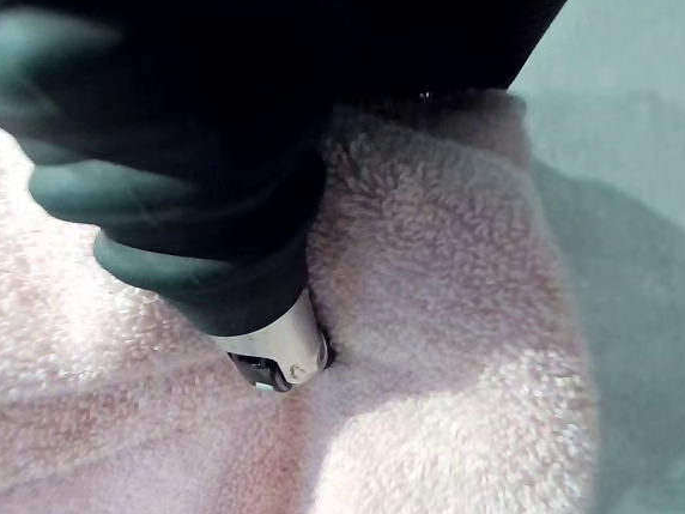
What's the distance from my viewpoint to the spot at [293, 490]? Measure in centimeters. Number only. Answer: 10.1
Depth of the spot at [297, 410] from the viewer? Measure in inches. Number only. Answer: 3.8
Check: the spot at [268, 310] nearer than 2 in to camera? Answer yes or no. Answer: No.
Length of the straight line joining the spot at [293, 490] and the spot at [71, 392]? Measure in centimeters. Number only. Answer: 6.4
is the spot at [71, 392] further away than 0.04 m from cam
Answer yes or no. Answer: Yes.
